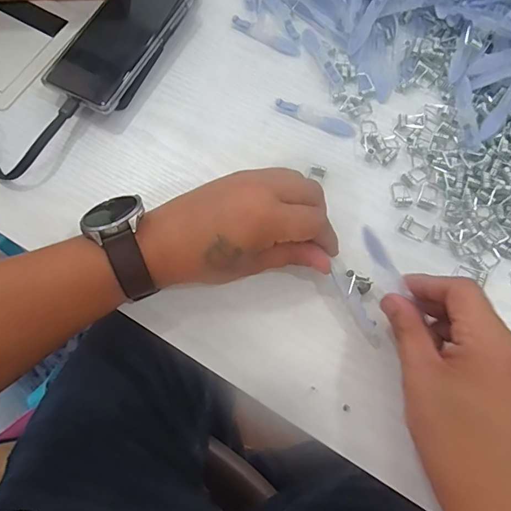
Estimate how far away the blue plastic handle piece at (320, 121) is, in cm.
39.6
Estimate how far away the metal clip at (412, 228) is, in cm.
35.2
